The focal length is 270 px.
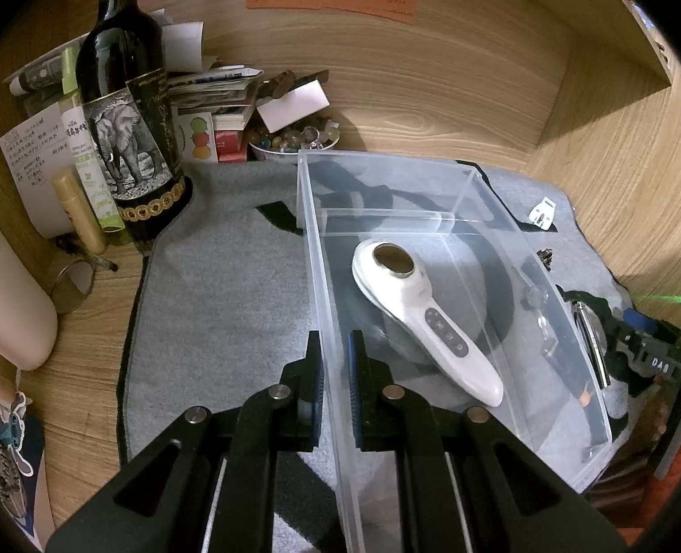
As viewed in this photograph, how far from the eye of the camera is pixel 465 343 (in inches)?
6.58

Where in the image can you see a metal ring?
(72, 286)

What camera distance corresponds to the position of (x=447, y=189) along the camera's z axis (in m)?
0.229

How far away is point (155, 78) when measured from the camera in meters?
0.112

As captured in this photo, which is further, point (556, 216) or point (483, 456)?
point (556, 216)

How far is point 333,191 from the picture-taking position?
21.6 cm

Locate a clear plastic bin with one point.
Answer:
[425, 179]

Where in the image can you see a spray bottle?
(85, 161)

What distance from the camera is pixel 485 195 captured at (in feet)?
0.673

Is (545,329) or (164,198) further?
(164,198)

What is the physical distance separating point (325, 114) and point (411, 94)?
0.417ft

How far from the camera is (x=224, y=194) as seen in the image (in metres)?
0.240

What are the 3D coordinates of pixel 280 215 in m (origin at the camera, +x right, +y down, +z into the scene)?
(-0.055, -0.056, 0.243)

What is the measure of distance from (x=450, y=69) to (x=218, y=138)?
0.325 metres

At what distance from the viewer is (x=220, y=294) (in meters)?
0.189

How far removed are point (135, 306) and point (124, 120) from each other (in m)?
0.139

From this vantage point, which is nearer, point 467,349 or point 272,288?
point 467,349

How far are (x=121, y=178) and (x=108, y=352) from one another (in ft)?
0.444

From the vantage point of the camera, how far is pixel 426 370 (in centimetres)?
17.5

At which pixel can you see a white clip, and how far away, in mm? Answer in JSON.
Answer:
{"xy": [543, 212], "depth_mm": 301}

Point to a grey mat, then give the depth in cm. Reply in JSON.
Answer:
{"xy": [225, 272], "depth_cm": 20.1}

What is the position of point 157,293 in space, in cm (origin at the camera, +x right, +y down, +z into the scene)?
(-14.2, 1.4, 17.7)

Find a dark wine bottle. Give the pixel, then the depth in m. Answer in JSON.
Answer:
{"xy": [132, 117], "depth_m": 0.114}
